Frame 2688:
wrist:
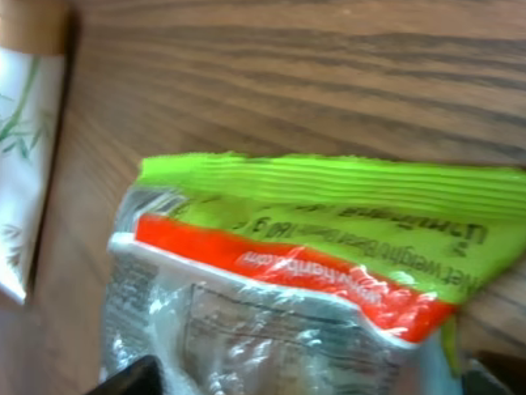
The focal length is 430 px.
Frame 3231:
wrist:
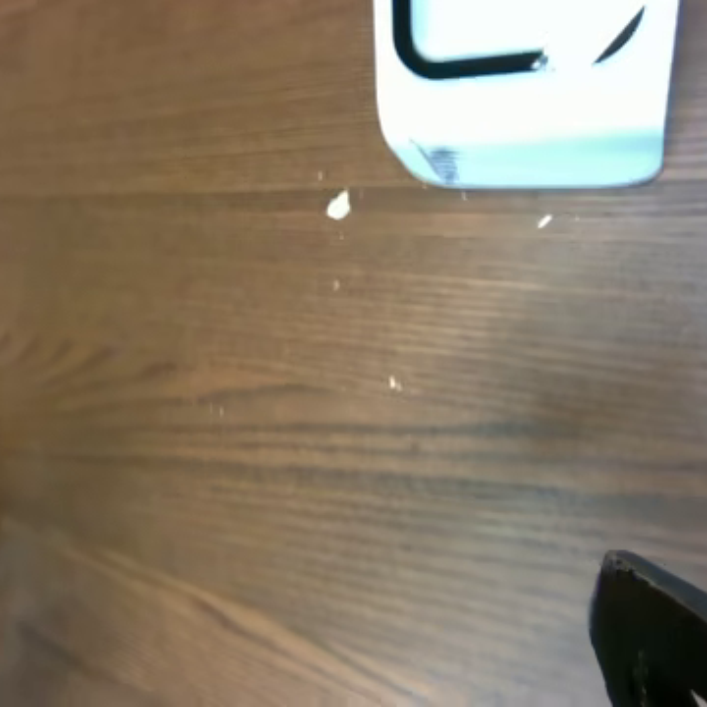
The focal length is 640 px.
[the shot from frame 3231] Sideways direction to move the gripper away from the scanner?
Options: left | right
left
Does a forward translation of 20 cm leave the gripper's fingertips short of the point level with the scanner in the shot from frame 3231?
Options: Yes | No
No
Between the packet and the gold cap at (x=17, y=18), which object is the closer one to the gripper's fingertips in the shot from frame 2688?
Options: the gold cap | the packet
the packet
